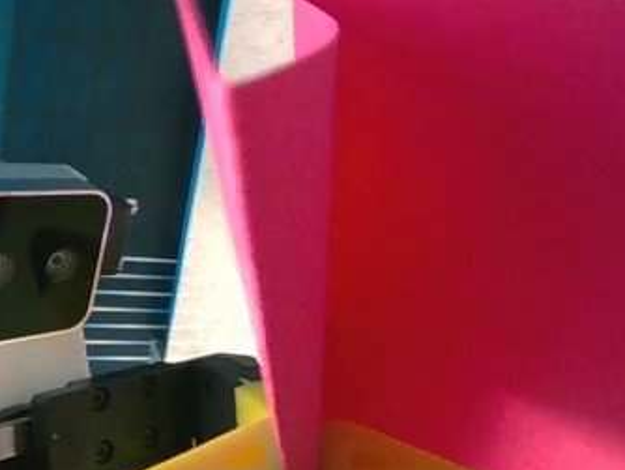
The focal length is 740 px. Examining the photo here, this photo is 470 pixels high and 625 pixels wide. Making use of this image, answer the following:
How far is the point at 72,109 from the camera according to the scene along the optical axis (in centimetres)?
63.5

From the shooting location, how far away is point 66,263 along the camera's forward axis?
0.196 m

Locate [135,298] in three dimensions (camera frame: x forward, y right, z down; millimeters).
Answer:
(713, -171, 61)

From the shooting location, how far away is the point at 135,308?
2.348 feet

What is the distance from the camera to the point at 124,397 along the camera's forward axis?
21.8cm

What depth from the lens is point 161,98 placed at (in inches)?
25.96

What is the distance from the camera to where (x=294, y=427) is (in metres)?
0.068

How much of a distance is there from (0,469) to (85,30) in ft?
1.605

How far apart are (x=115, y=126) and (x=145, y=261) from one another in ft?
0.447

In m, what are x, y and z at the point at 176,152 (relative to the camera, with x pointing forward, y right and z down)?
(0.683, -0.127, -0.078)

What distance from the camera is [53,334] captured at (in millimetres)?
211

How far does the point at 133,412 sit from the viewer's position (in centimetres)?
22.0

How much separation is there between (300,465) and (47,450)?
0.509ft

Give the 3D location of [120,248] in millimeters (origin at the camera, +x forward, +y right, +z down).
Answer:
(208, -54, 4)

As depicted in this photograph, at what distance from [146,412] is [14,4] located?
1.570ft

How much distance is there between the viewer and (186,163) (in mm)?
690
